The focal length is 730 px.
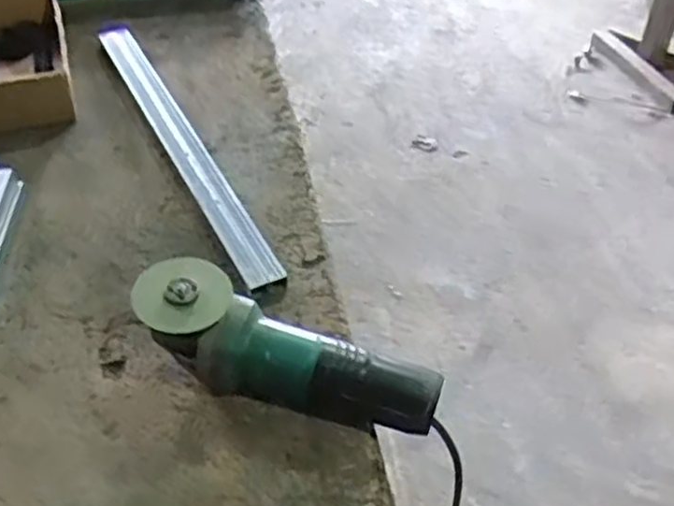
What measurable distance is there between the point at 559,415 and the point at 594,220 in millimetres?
599

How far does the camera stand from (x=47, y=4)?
3.604ft

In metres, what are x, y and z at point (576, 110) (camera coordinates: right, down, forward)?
(0.717, -0.425, 2.181)

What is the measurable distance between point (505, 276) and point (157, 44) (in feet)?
3.249

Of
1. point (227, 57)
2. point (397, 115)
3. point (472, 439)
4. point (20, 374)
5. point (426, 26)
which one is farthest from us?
point (426, 26)

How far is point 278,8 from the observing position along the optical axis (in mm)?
2681

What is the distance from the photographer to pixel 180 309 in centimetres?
61.9

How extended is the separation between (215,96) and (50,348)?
1.423ft

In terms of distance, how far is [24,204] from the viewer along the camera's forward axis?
0.826m

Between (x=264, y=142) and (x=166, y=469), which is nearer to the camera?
(x=166, y=469)

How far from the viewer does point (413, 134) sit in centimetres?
206.1

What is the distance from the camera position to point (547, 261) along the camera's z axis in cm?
176.2

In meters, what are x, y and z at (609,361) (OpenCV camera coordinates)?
(0.586, 0.233, 1.555)

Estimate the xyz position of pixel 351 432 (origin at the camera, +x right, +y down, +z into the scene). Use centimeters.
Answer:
(1.2, 15.6, 63.0)

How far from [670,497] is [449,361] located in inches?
19.19

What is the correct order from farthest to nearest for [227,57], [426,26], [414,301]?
[426,26] > [414,301] > [227,57]

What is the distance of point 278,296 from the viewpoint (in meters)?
0.742

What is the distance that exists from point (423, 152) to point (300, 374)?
4.904 feet

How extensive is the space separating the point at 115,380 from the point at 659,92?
2042 millimetres

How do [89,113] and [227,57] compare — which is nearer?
[89,113]

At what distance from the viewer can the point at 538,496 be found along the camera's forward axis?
1354 mm

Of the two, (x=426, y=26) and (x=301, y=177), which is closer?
(x=301, y=177)

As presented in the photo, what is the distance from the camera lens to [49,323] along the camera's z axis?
0.712 metres
